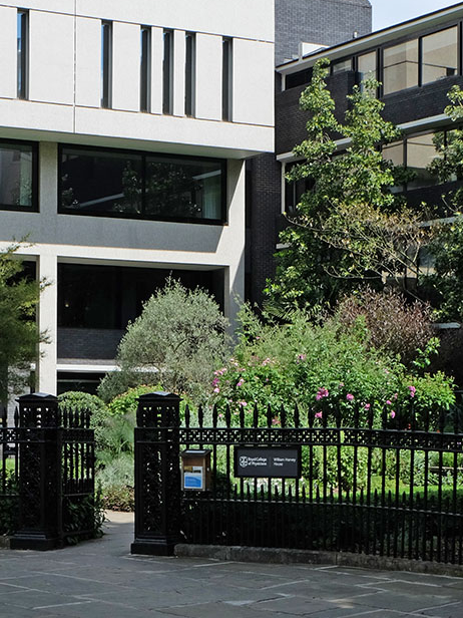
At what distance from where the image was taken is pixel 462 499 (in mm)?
11270

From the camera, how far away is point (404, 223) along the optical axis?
33.7 meters

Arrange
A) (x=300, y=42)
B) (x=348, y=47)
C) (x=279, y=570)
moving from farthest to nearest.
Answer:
(x=300, y=42), (x=348, y=47), (x=279, y=570)

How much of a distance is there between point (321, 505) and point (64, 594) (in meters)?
3.04

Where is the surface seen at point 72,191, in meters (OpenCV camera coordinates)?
(-4.74, -3.51, 37.07)

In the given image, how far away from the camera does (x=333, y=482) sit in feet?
42.4

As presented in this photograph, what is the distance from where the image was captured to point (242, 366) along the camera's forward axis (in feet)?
65.9

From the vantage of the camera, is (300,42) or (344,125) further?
(300,42)

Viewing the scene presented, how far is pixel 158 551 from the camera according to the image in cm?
1256

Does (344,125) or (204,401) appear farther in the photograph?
(344,125)

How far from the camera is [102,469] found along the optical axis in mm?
19189

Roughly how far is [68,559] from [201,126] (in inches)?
1046

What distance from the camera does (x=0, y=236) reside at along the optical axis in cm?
3560

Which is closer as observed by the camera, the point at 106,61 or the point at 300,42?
the point at 106,61

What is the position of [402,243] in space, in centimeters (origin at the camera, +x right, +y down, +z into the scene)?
(468, -180, 3418)

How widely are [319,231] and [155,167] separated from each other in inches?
232

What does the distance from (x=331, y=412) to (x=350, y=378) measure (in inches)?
237

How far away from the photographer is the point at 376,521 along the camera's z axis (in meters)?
11.8

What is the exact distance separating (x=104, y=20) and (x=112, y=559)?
87.6 ft

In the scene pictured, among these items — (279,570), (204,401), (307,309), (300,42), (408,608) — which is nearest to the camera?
(408,608)

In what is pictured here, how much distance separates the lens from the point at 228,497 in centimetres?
1267

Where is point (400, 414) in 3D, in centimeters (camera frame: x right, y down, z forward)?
(195, 122, 1449)

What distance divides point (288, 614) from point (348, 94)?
32343mm
